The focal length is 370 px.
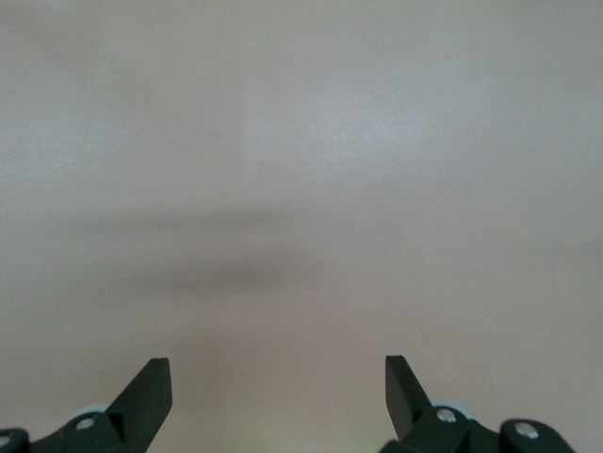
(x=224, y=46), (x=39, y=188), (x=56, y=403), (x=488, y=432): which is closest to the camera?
(x=488, y=432)

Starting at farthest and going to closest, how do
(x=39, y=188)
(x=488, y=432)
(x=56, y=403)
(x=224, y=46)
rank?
(x=56, y=403) → (x=39, y=188) → (x=224, y=46) → (x=488, y=432)

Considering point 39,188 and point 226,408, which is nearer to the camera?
point 39,188

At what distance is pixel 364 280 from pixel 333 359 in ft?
0.505

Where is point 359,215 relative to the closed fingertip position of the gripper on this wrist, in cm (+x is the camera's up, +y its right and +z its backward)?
(8.0, 10.3, -43.8)

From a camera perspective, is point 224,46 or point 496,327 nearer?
point 224,46

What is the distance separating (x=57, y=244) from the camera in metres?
0.613

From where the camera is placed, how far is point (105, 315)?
634 millimetres

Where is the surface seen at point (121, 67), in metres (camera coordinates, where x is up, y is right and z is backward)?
(0.250, -0.284, -0.562)

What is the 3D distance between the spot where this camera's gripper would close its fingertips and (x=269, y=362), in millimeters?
520

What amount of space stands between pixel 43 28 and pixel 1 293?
1.458 feet

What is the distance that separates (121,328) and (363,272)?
436mm

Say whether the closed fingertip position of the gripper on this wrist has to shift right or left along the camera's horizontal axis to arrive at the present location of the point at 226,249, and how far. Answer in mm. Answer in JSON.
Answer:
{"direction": "left", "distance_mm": 118}

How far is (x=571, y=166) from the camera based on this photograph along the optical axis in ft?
1.919

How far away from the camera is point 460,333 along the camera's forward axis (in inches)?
25.10

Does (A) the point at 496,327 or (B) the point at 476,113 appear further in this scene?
(A) the point at 496,327

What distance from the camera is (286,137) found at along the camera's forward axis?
58.0 centimetres

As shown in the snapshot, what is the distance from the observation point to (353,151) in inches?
22.97

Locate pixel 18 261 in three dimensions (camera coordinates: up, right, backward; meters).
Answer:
(-0.058, -0.488, -0.618)

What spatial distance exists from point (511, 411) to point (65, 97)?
936 mm

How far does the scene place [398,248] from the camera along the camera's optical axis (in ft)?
2.005

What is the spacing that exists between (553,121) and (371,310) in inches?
16.63

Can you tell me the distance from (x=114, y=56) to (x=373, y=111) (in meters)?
0.412

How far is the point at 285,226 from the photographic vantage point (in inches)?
23.84

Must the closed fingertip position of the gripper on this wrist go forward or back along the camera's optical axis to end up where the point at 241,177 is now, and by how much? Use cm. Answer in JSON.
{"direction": "forward", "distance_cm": 42.8}

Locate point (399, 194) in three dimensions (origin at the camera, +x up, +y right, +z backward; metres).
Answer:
(0.054, 0.157, -0.595)

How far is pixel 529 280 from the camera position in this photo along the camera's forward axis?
2.033 ft
